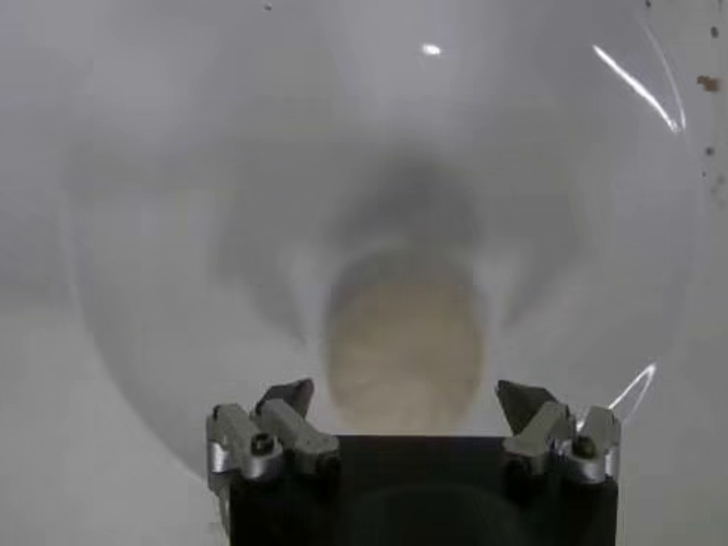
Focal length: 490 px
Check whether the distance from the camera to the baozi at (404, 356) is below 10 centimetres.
No.
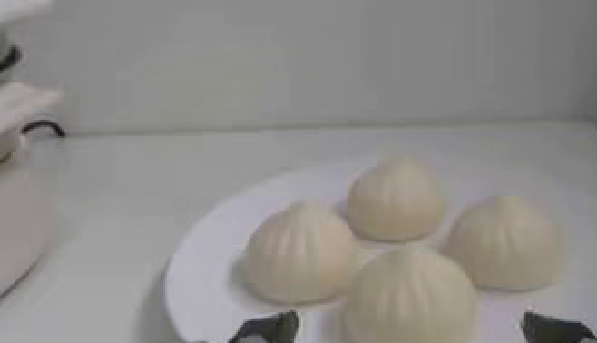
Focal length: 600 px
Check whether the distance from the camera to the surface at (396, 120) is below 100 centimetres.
Yes.
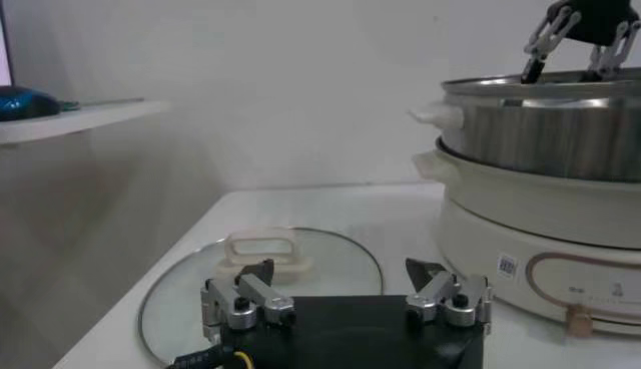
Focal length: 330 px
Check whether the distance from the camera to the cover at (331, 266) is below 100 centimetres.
Yes.
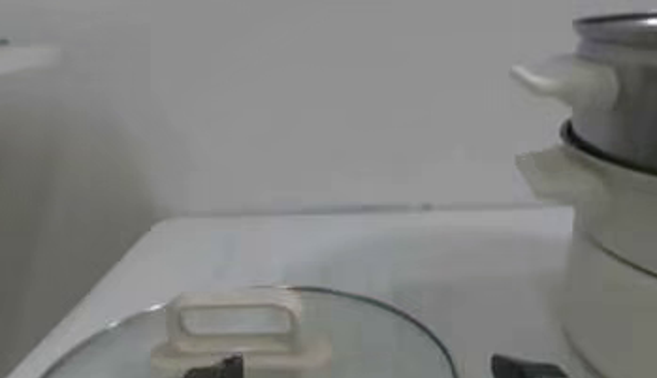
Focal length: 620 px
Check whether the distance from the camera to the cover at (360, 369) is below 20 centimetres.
No.
